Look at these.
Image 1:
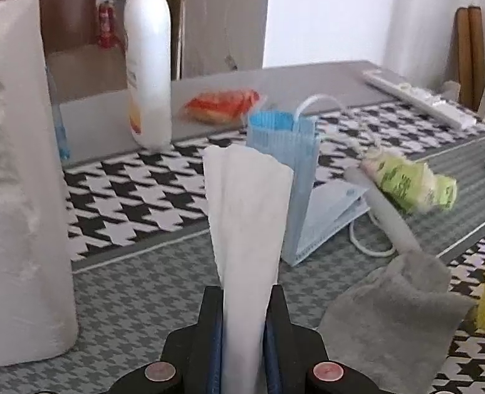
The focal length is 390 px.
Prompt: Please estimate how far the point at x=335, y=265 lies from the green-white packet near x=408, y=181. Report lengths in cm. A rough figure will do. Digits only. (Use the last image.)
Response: 10

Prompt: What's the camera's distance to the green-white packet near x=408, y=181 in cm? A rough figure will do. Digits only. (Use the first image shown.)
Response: 29

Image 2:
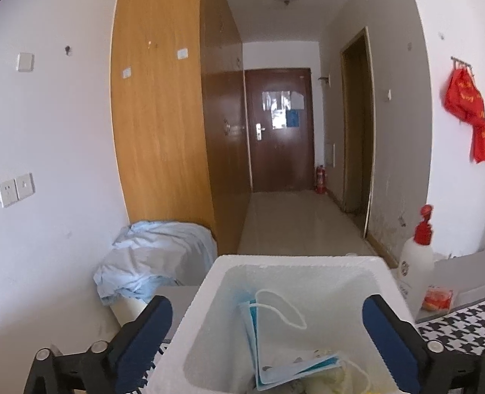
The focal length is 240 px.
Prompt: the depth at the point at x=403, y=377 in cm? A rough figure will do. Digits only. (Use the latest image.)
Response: 5

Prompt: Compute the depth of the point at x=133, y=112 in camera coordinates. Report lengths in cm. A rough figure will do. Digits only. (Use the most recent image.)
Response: 121

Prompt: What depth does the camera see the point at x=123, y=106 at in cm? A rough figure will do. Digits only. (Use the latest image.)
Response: 121

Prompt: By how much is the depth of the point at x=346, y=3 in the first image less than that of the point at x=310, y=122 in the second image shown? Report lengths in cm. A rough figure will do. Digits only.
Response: 202

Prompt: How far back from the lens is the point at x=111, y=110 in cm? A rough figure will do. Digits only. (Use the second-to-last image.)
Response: 43

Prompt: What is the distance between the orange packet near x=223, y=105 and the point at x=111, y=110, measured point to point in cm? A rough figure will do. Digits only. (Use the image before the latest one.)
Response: 14

